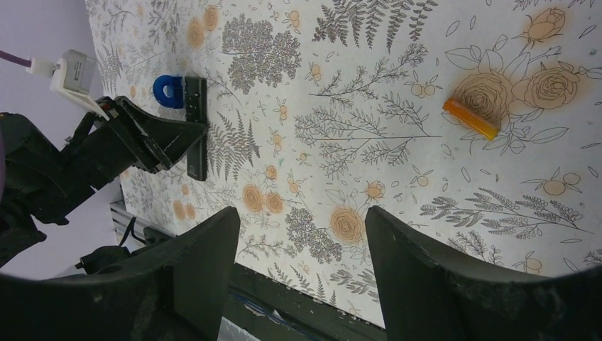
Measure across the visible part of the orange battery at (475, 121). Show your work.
Real span: about 4.3 cm
Edge pixels: (445, 101), (496, 136)
Apparent span = sqrt((496 - 445)^2 + (136 - 101)^2) = 62 px
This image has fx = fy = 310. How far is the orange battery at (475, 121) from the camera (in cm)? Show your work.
Distance from the camera = focal length * real span / apparent span = 310 * 4.3 / 62 = 21.5 cm
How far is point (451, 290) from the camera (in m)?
0.063
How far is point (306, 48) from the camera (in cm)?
31.0
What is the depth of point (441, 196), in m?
0.258
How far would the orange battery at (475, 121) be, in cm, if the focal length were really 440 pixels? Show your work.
Distance from the camera = focal length * real span / apparent span = 440 * 4.3 / 62 = 30.5 cm
